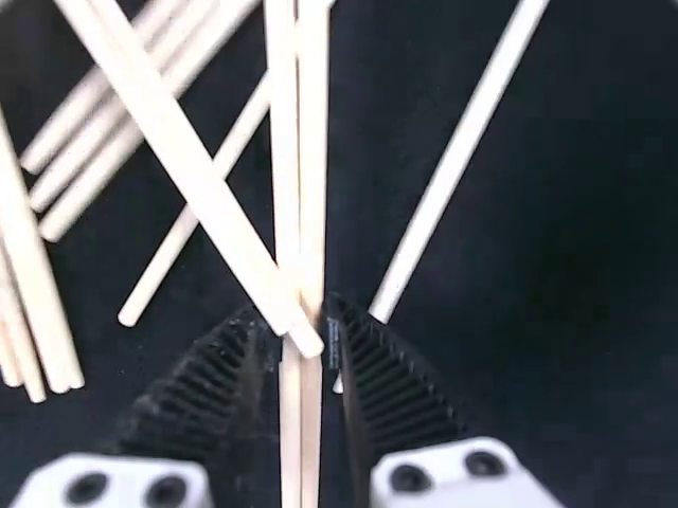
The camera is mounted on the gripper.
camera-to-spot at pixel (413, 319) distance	165 millimetres
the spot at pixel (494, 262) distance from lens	162 millimetres
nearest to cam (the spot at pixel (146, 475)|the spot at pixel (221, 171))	the spot at pixel (146, 475)
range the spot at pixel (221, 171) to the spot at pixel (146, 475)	90 millimetres
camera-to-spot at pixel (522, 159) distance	152 millimetres
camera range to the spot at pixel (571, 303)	169 millimetres
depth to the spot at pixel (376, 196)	150 millimetres
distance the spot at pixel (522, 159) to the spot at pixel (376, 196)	48 millimetres
